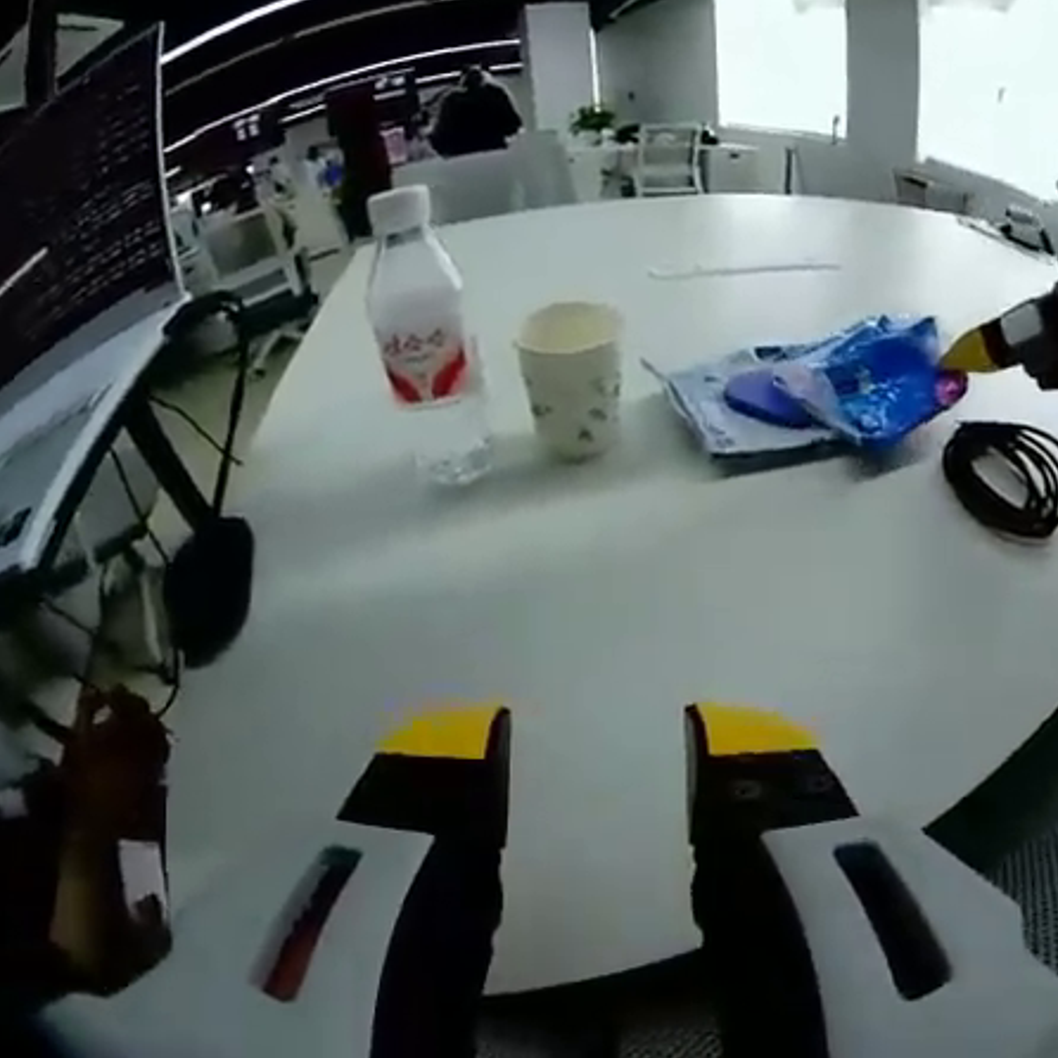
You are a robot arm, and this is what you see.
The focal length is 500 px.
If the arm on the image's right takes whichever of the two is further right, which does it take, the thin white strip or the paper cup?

the thin white strip

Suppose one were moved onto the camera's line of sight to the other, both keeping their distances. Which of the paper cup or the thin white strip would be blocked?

the thin white strip

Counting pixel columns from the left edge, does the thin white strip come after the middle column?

yes

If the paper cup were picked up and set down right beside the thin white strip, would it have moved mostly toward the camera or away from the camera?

away from the camera

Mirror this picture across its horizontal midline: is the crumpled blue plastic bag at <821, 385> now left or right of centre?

right

